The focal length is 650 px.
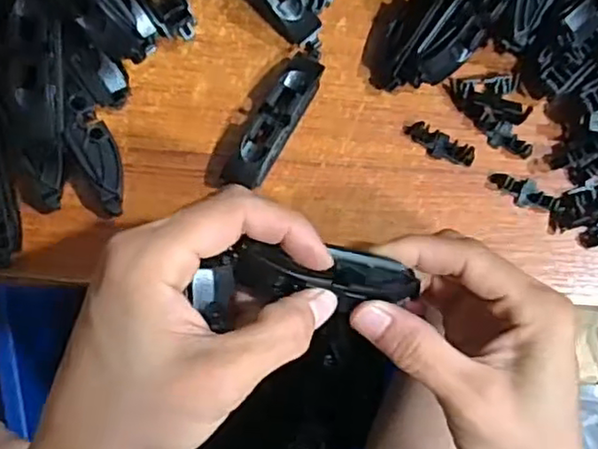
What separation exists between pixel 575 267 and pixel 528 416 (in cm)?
11.9

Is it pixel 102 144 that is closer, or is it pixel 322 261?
pixel 322 261

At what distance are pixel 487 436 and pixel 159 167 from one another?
18.7 centimetres

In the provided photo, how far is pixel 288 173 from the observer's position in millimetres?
311

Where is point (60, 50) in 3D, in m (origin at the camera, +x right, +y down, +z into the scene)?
(-0.101, -0.074, 0.283)

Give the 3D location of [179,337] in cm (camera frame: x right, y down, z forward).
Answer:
(-3.6, 3.5, 20.0)

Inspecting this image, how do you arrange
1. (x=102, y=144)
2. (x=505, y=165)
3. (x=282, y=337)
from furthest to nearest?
(x=505, y=165), (x=102, y=144), (x=282, y=337)

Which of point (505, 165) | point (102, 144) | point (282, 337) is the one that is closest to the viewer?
point (282, 337)

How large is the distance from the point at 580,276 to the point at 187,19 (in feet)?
0.755

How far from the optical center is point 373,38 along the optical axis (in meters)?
0.327

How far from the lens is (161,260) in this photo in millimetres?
203

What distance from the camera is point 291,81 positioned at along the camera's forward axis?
0.300m

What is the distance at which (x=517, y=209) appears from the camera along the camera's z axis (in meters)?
0.320

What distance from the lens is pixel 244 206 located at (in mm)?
213

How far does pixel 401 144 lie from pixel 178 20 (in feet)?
0.396

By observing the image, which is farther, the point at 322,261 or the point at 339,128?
the point at 339,128

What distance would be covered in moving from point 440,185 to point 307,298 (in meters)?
0.123

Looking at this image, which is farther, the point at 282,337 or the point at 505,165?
the point at 505,165

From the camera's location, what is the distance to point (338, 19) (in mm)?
328

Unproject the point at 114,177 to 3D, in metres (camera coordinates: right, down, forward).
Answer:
(-0.081, -0.021, 0.293)

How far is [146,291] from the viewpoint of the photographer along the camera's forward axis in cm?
20.0

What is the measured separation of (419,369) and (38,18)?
0.209 m

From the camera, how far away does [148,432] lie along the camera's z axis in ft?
0.635
